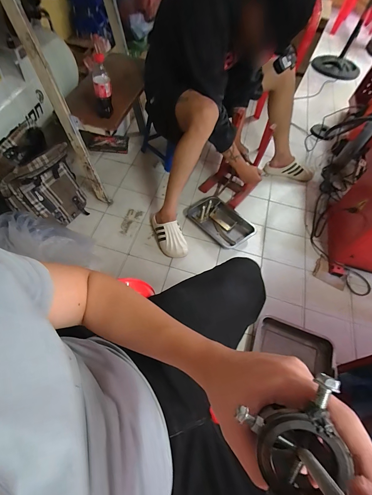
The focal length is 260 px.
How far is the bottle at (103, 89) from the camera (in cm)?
94.3
